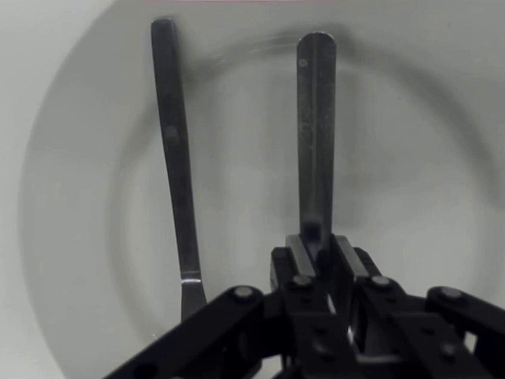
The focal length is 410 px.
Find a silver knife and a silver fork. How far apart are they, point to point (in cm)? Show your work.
Silver knife: pixel (178, 166), depth ≈ 17.8 cm
Silver fork: pixel (316, 136), depth ≈ 16.4 cm
Offset in the image plane ≈ 5.9 cm
Depth offset = 17.8 − 16.4 = 1.4 cm
Total distance = √(offset in the image plane² + depth offset²) = √(5.9² + 1.4²) = 6.1 cm
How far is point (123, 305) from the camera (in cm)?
20.1
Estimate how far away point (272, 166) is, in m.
0.189
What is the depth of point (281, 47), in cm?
18.2
